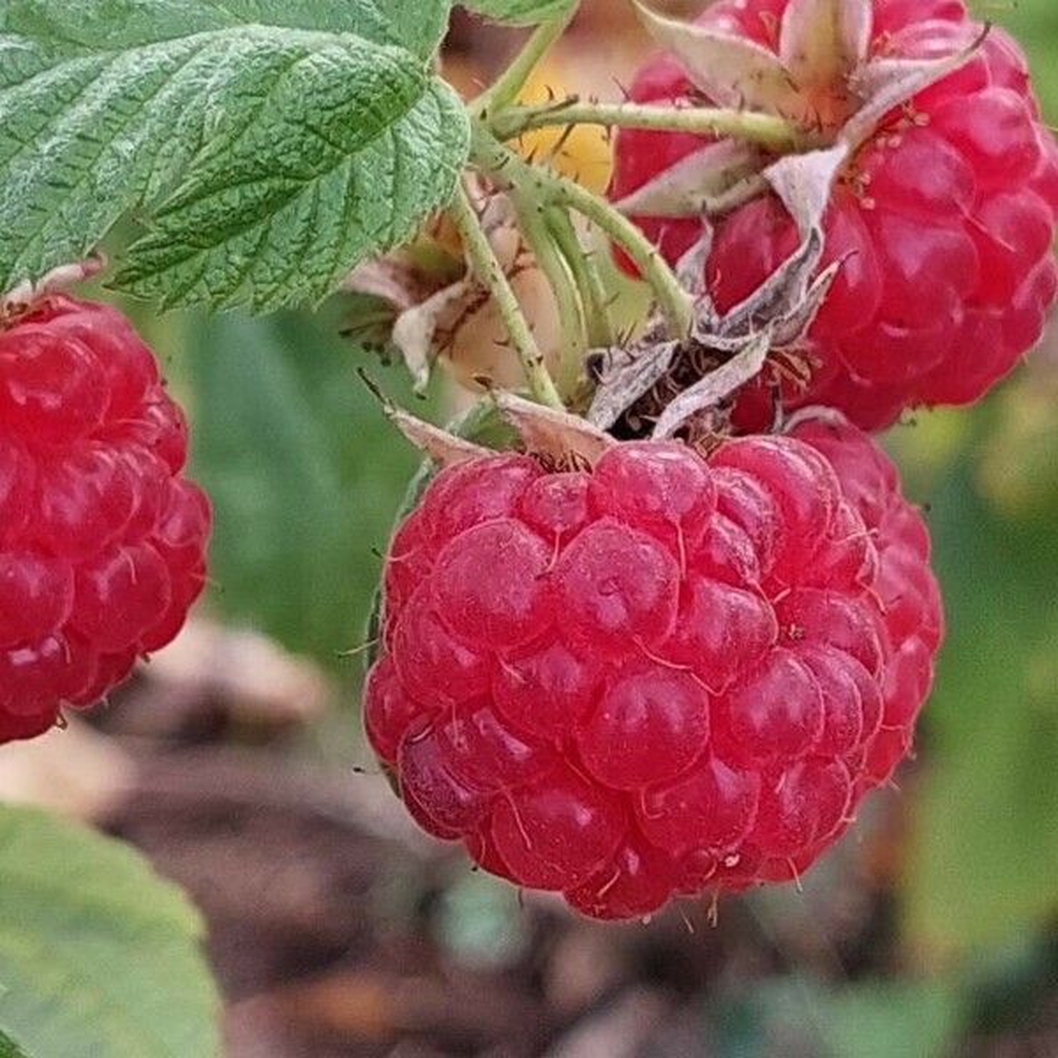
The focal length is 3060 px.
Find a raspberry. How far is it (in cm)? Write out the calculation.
Location: (656, 662)
Edges: (371, 736), (937, 593)
Span in pixels = √((937 − 371)² + (736 − 593)²) = 584 px
Actual span ≈ 2.3 cm
Depth = focal length × actual span / span in pixels = 3060 × 2.3 / 584 = 12.1 cm
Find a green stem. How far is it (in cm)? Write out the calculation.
Location: (660, 120)
Edges: (494, 113), (808, 138)
Span in pixels = √((808 − 494)² + (138 − 113)²) = 315 px
Actual span ≈ 1.4 cm
Depth = focal length × actual span / span in pixels = 3060 × 1.4 / 315 = 13.6 cm
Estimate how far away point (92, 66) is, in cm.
11.9
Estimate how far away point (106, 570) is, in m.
0.126
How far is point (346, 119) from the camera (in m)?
0.119
